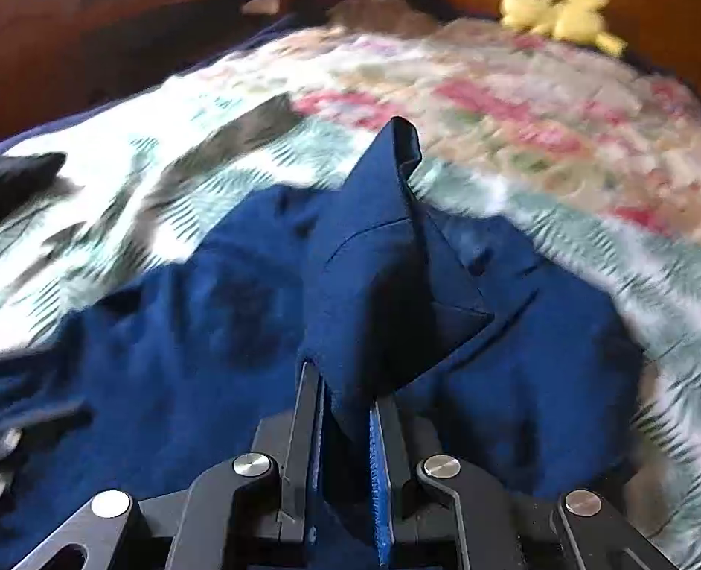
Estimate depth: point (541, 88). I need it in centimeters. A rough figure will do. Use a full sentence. Relative to the camera, point (541, 88) sits at a depth of 107 centimeters.
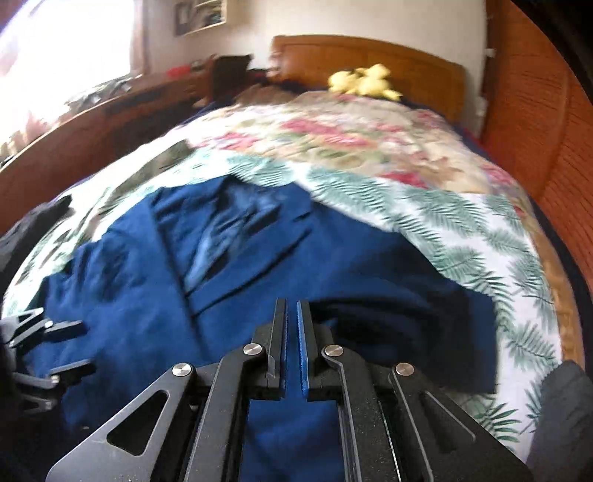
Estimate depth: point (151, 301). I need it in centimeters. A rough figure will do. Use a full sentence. Relative to the camera, point (151, 301) sits at a depth of 22 centimeters.
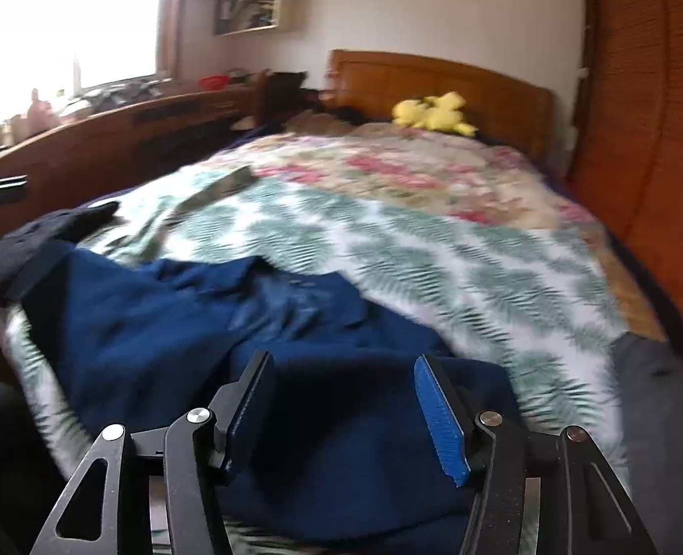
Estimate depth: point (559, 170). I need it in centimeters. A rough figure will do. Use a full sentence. Relative to the camera, point (559, 170) sits at a depth of 140 centimeters.
